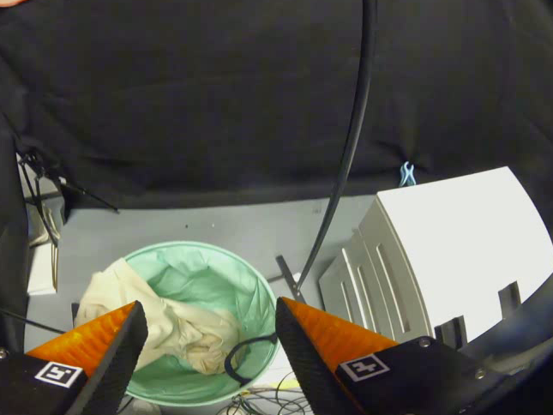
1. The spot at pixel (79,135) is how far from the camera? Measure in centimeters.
Maybe 72.0 cm.
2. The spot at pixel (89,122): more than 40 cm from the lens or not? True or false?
true
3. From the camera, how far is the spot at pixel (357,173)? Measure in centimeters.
Roughly 114.8 cm from the viewpoint.
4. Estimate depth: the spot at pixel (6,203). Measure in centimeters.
About 68.7 cm.
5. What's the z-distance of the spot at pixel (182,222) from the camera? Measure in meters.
Estimated at 1.135 m.
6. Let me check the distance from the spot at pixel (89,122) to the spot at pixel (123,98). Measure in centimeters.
approx 16.9 cm
